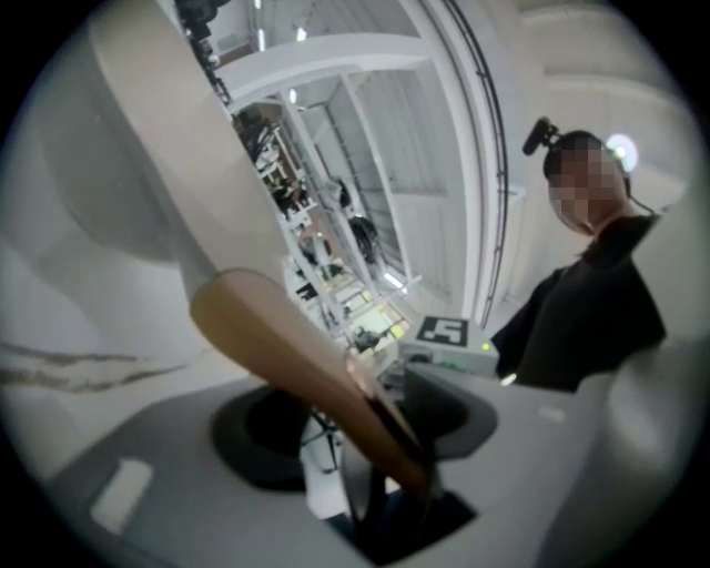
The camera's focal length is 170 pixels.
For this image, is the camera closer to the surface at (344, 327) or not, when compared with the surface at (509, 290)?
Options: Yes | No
Yes

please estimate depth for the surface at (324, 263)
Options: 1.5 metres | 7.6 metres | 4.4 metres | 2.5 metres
1.5 metres

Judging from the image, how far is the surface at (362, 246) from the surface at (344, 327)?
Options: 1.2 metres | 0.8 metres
0.8 metres

